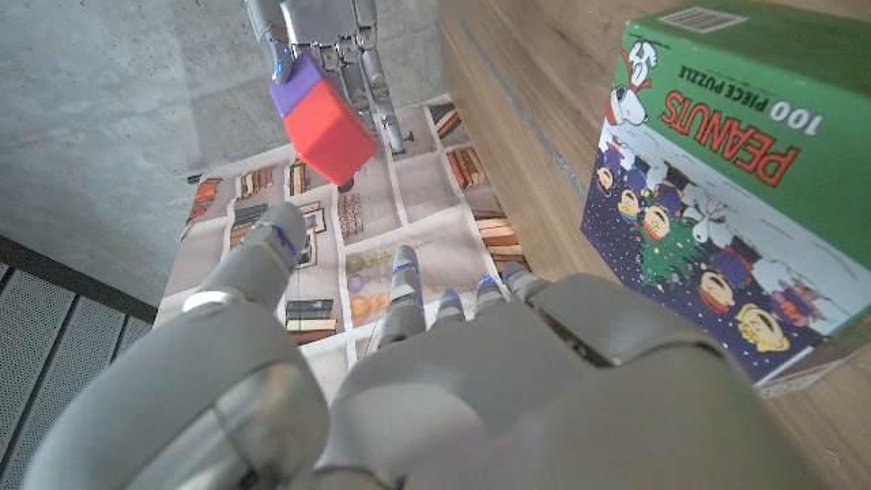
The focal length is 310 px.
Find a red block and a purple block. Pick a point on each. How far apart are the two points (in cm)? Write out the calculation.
Red block: pixel (334, 143), depth ≈ 19.7 cm
Purple block: pixel (289, 93), depth ≈ 21.2 cm
Difference in the image plane ≈ 5.2 cm
Depth difference = 21.2 - 19.7 = 1.5 cm
Total distance = √(difference in the image plane² + depth difference²) = √(5.2² + 1.5²) = 5.4 cm
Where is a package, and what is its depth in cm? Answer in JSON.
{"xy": [727, 225], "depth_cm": 14.6}
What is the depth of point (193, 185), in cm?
102.6
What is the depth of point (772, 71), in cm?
11.7
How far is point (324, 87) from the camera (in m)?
0.201
